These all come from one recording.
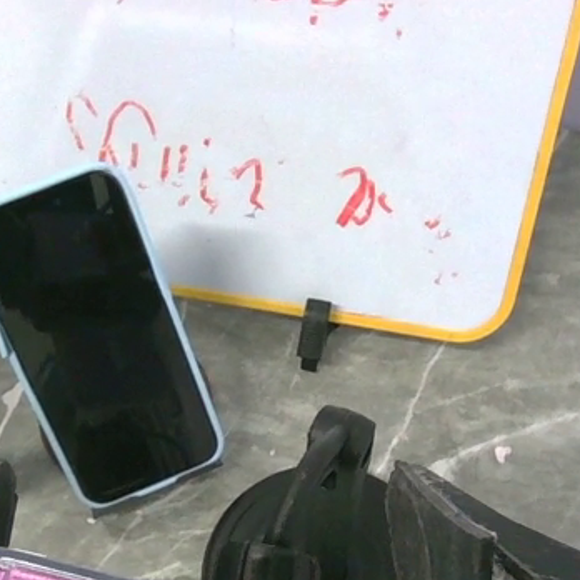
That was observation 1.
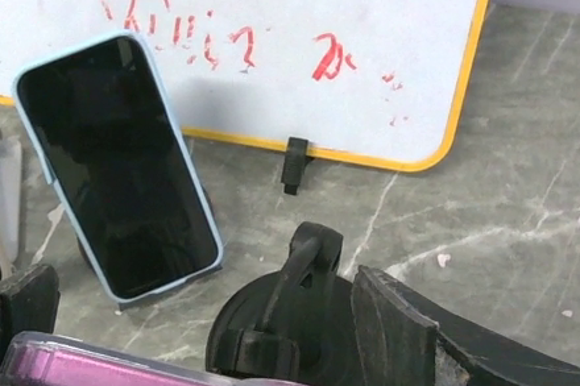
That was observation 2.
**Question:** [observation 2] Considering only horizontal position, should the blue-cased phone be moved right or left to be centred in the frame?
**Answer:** right

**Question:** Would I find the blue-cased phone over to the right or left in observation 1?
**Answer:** left

